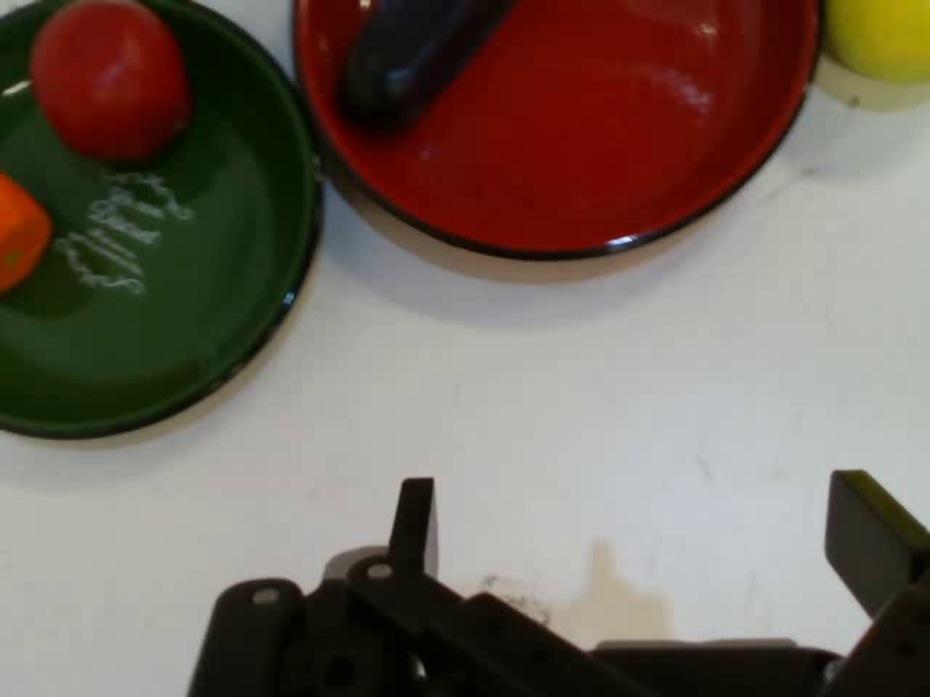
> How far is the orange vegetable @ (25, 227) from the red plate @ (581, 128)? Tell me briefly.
About 266 millimetres, straight-line.
